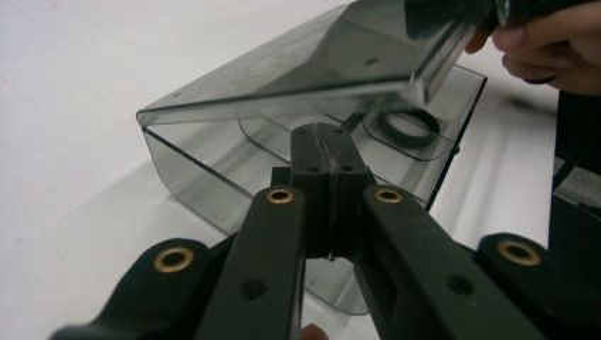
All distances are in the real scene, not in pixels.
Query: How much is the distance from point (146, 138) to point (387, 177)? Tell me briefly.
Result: Straight-line distance, point (146, 138) to point (387, 177): 13.7 centimeters.
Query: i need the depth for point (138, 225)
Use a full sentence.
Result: Seen from the camera, point (138, 225) lies at a depth of 15.1 centimeters.
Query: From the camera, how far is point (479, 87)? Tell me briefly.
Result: In camera coordinates, point (479, 87) has a depth of 19.7 centimeters.
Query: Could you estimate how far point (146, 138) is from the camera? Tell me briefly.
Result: Point (146, 138) lies at roughly 13.6 centimeters from the camera.
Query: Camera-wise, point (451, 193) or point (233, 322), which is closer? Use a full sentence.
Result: Comparing how far point (451, 193) and point (233, 322) are from the camera, the nearer is point (233, 322).
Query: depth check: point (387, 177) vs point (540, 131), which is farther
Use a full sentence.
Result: Between point (387, 177) and point (540, 131), the greater distance from the camera belongs to point (540, 131).
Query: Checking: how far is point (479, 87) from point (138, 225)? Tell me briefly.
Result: The Euclidean distance from point (479, 87) to point (138, 225) measures 21.8 centimeters.
